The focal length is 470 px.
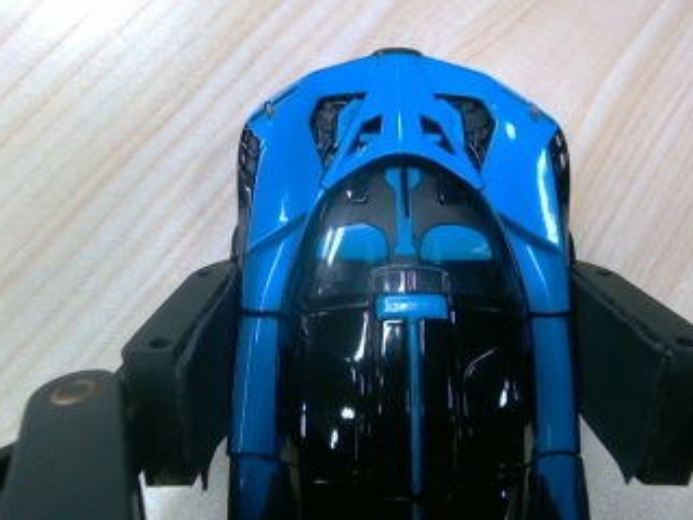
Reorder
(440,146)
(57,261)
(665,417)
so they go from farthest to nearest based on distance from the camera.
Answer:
(57,261) → (440,146) → (665,417)

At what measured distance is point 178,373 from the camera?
0.206 ft

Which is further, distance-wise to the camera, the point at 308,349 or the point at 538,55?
the point at 538,55

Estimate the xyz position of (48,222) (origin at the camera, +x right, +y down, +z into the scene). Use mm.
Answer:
(-75, -10, 118)

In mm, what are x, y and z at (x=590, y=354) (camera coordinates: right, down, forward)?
(41, 16, 77)

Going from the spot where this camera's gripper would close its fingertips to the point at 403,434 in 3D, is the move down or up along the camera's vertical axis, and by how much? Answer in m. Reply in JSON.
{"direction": "down", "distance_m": 0.018}

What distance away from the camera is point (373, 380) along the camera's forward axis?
7.0cm

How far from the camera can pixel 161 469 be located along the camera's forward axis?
6.6 cm

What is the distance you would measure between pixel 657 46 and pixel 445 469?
131mm

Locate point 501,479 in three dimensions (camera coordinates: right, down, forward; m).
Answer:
(0.023, 0.033, 0.070)

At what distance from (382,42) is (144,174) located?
0.241 ft

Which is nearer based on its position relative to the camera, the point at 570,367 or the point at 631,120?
the point at 570,367

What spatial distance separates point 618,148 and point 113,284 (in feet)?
0.438

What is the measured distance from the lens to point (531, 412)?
0.073 m

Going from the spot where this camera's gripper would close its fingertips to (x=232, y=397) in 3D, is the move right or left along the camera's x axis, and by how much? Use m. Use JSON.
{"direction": "left", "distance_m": 0.030}

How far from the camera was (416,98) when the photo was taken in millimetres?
88

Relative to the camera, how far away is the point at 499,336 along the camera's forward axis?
0.074 m

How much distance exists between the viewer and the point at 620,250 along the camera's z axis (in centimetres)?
11.6

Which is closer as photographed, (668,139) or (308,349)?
(308,349)

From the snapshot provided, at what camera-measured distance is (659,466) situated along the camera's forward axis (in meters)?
0.066

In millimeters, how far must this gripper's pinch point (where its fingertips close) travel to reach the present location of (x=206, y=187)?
54

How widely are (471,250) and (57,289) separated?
9.8cm

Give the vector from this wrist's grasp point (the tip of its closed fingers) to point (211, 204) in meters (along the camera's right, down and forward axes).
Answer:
(-0.045, -0.022, 0.006)

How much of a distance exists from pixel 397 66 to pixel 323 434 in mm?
69

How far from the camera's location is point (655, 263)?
116mm

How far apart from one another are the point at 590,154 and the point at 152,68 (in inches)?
4.71

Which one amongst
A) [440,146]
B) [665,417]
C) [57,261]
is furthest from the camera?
[57,261]
